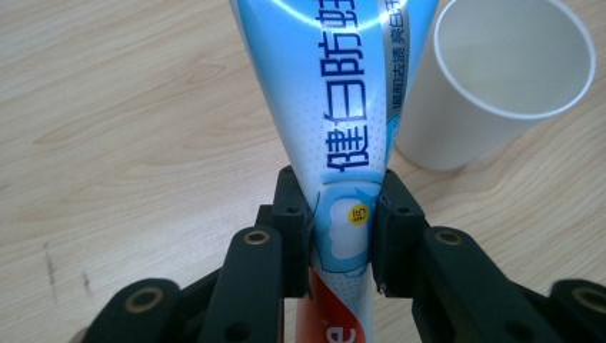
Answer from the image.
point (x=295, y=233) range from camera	7.9 cm
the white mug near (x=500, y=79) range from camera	19.8 cm
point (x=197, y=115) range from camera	24.3 cm
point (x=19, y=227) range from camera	21.8 cm
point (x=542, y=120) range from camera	13.9 cm
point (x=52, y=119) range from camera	24.2 cm
